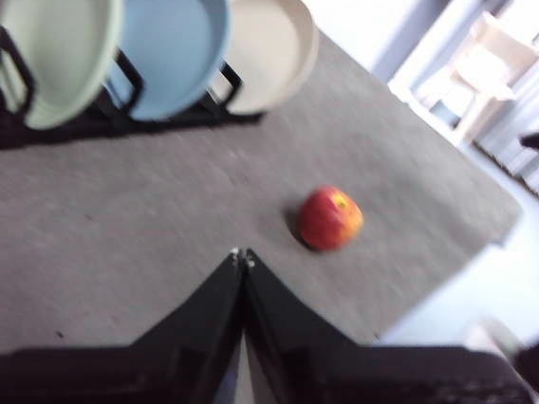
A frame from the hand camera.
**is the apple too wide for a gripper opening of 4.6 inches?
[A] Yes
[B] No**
B

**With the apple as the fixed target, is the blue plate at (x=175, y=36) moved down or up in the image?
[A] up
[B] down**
B

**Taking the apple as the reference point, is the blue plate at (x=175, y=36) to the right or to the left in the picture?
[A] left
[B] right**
A

